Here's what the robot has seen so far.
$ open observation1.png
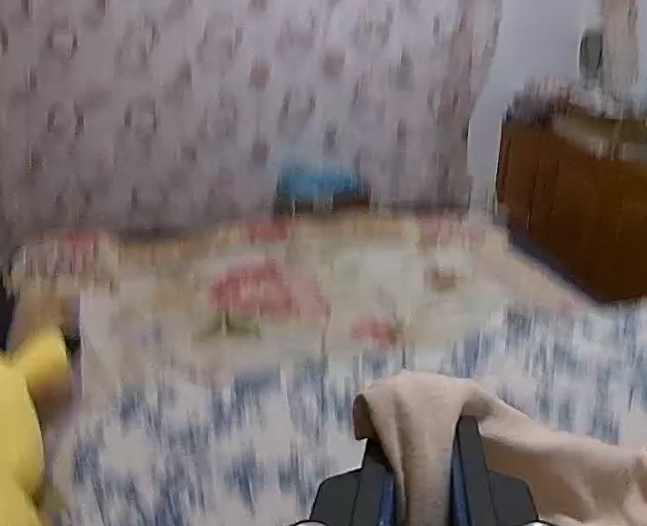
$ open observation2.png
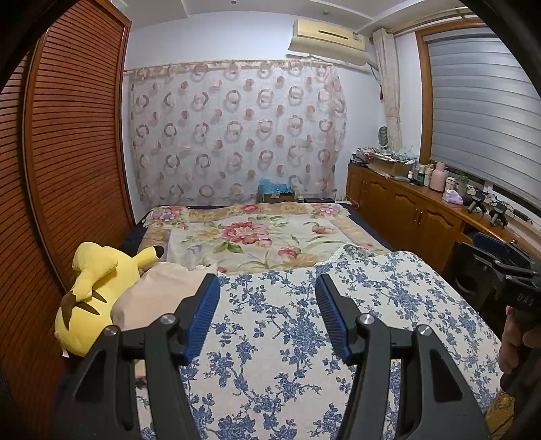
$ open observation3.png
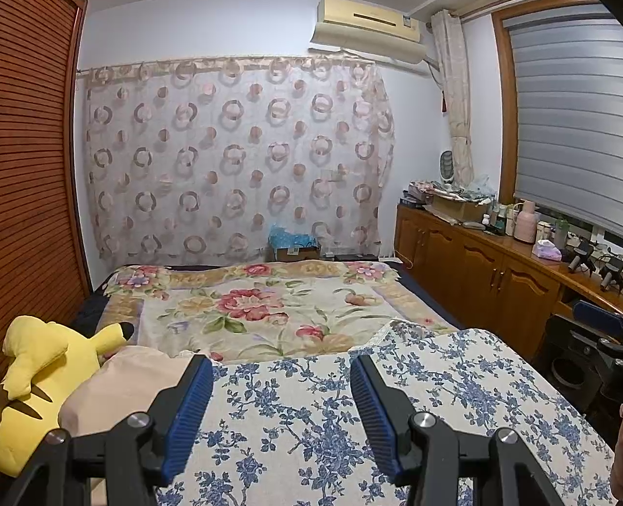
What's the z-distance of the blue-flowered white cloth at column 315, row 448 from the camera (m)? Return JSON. {"result_m": 0.27}
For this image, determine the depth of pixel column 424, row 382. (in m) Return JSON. {"result_m": 0.38}
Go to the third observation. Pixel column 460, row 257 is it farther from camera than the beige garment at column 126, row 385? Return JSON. {"result": true}
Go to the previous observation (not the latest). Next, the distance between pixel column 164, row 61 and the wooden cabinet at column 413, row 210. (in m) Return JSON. {"result_m": 2.63}
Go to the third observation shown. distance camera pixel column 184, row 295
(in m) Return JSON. {"result_m": 1.19}
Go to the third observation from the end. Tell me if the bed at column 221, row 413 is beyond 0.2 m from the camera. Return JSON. {"result": true}
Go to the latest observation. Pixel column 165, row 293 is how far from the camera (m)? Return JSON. {"result_m": 1.17}
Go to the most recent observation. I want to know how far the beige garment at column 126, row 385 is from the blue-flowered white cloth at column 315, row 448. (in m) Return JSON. {"result_m": 0.23}
